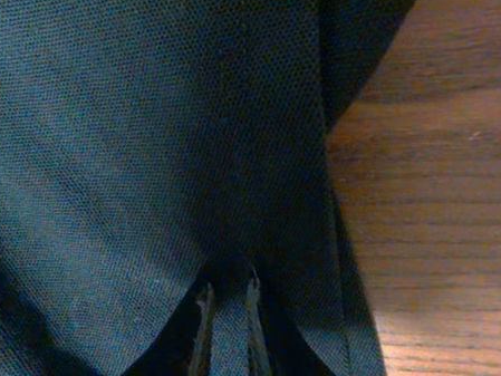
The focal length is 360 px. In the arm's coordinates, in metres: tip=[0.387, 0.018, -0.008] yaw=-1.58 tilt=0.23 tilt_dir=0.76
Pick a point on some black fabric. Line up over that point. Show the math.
Black fabric: at (113, 241)
Going straight down, the gripper lands at: (229, 304)
Gap right in the image: about -0.032 m
Gap up in the image: about 0.015 m
Image right, in the arm's axes = (cos(yaw), sin(yaw)) = (cos(-1.58), sin(-1.58)) = (-0.009, -1.000)
Image up, in the arm's axes = (-sin(yaw), cos(yaw)) = (1.000, -0.009)
Move = gap right * image right + gap up * image up = -0.032 * (-0.009, -1.000) + 0.015 * (1.000, -0.009) = (0.015, 0.032) m
Goal = tip + move = (0.387, 0.018) + (0.015, 0.032) = (0.402, 0.050) m
Distance to move = sqrt(0.015^2 + 0.032^2) = 0.035 m
Lined up already (within 0.02 m)? 0.035 >= 0.02, so no
